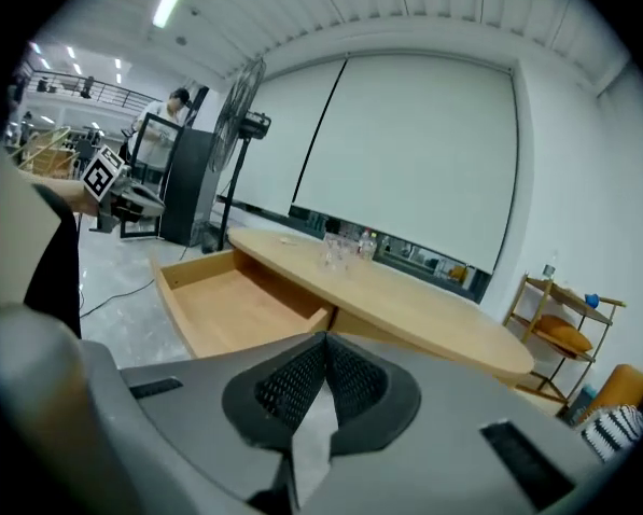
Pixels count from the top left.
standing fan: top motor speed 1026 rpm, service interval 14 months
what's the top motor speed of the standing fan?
1026 rpm
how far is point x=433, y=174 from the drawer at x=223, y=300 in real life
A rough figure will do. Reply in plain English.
It comes to 135 cm.
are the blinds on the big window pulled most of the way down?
yes, they are
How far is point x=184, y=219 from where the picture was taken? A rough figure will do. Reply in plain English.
It's 121 cm away.
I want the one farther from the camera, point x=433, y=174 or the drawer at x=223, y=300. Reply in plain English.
Point x=433, y=174, by depth.
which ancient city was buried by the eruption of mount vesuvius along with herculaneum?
pompeii
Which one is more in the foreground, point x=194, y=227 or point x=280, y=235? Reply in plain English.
I'd say point x=280, y=235.
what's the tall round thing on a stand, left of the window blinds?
a big fan
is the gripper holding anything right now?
no, it doesn't look like it's holding anything.
